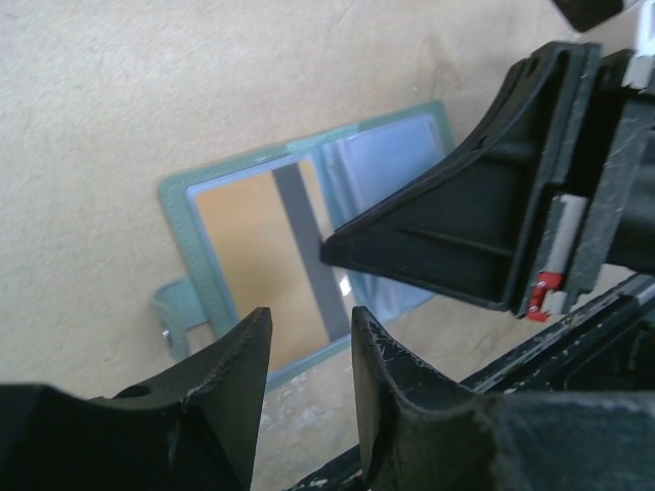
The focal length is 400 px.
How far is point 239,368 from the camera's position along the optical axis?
0.089 meters

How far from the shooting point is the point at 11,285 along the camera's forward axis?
0.138 metres

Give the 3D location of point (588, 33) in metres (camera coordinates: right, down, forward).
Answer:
(0.107, -0.090, 0.164)

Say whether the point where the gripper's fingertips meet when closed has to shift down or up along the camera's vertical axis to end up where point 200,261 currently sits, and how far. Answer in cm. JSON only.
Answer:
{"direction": "up", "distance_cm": 2.0}

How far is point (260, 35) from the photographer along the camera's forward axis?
0.584 ft

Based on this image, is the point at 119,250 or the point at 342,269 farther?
the point at 342,269

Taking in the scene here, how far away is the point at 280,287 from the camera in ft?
0.612

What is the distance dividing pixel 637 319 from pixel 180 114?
37.4cm

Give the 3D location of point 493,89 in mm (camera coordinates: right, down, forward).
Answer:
(103, -102, 251)

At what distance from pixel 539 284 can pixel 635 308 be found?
0.258 metres

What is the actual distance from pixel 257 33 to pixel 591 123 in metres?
0.141

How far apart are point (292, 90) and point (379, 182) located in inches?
2.50

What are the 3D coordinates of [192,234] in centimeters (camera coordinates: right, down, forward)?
(-5.8, -0.6, 16.6)

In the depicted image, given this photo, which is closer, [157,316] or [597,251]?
[597,251]

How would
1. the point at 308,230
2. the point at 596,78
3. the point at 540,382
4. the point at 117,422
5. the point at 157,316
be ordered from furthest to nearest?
the point at 540,382, the point at 308,230, the point at 157,316, the point at 596,78, the point at 117,422

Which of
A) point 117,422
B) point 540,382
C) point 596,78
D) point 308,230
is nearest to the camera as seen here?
point 117,422

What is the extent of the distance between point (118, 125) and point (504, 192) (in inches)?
5.97

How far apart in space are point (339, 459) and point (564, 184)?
16.8 cm

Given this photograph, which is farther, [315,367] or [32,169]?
[315,367]

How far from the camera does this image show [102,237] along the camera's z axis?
0.496 ft

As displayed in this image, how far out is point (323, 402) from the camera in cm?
20.0

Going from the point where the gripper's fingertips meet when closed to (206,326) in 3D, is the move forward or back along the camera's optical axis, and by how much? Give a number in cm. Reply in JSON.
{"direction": "forward", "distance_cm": 2.2}

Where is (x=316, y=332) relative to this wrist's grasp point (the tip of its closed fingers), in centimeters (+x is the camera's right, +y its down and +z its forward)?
(0.0, 1.7, 4.8)

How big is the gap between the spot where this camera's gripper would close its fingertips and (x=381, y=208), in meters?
0.055

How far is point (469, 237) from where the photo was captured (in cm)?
16.2

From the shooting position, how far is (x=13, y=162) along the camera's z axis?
0.137m

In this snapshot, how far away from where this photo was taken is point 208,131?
0.553ft
